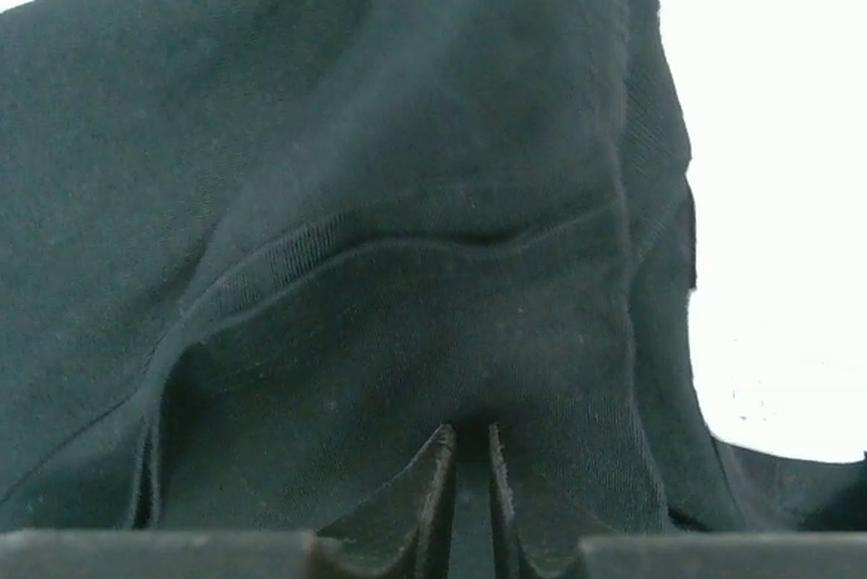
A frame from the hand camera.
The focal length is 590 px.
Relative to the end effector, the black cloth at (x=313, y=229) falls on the left.
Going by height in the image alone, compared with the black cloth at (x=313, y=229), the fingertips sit lower.
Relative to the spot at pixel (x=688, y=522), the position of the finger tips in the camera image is higher.
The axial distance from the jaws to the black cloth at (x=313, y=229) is 2 centimeters.
